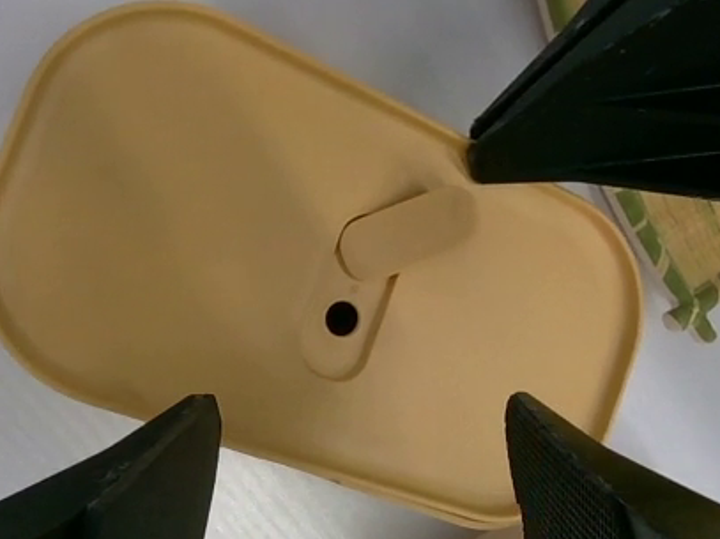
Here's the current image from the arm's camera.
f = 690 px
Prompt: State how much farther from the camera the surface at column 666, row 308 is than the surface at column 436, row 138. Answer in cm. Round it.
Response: about 10 cm

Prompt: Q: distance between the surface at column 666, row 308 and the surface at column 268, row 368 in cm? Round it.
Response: about 19 cm

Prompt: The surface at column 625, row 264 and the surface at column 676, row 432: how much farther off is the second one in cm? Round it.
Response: about 7 cm

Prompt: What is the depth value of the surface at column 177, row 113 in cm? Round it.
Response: about 18 cm

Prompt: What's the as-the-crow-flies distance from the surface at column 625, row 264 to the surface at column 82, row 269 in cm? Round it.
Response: about 16 cm

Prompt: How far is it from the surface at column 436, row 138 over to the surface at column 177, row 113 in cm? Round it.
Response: about 7 cm

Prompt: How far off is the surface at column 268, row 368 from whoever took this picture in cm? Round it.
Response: about 18 cm

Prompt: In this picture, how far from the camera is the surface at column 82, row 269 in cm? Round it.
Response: about 17 cm

